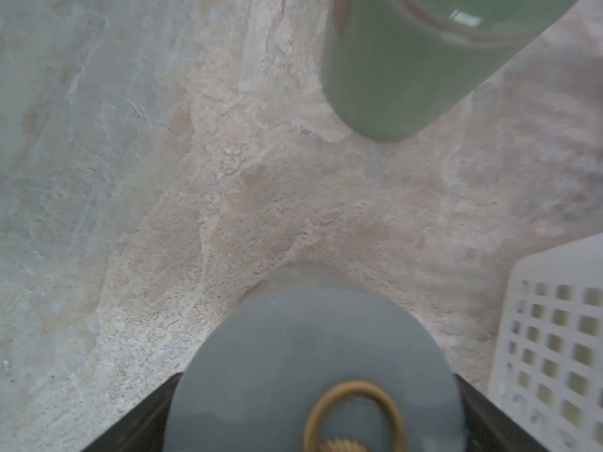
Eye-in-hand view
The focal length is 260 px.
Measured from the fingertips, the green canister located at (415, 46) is 11cm away.
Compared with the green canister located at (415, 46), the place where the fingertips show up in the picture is lower.
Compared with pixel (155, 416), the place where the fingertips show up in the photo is higher.
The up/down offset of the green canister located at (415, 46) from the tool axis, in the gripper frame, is 10cm up.
